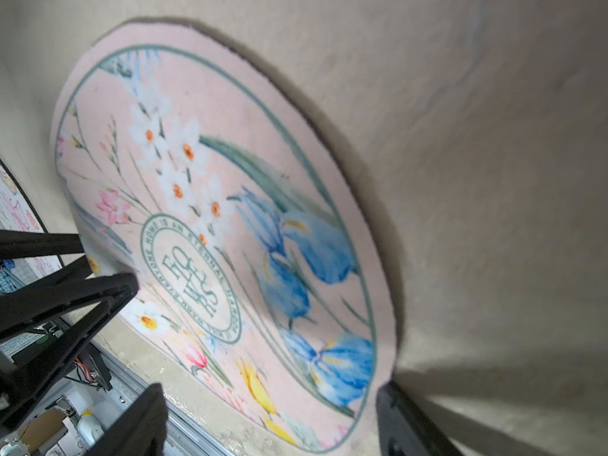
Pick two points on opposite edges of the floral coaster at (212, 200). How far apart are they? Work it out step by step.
Actual size ≈ 16.1 cm
Edge pixels: (108, 34), (346, 440)
Size in the image = sqrt((346 - 108)^2 + (440 - 34)^2) = 471 px
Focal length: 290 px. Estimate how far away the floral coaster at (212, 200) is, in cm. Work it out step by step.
Depth = focal length * actual size / size in the image = 290 * 16.1 / 471 = 9.9 cm
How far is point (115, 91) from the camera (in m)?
0.102
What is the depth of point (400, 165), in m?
0.061
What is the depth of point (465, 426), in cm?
8.1
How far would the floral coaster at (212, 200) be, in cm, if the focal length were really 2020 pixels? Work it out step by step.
Depth = focal length * actual size / size in the image = 2020 * 16.1 / 471 = 69.0 cm
